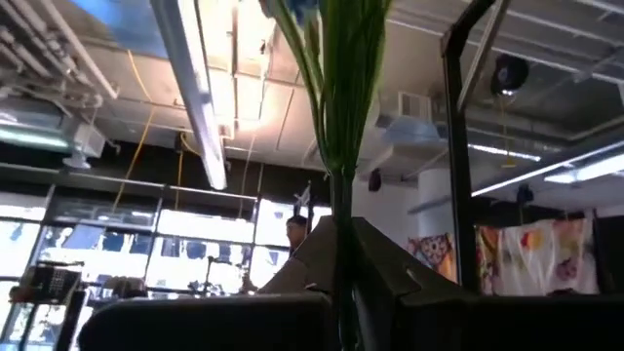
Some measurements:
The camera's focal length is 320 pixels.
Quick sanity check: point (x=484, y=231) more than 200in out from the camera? no
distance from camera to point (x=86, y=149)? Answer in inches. I'd estimate 166.4in.
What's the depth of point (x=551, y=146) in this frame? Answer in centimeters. That's 356.1cm.
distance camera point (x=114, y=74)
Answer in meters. I'd estimate 3.336m.
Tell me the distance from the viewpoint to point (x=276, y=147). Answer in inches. The camera is 175.1in from point (x=276, y=147).
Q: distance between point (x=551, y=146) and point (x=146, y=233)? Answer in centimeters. Roughly 515.9cm.
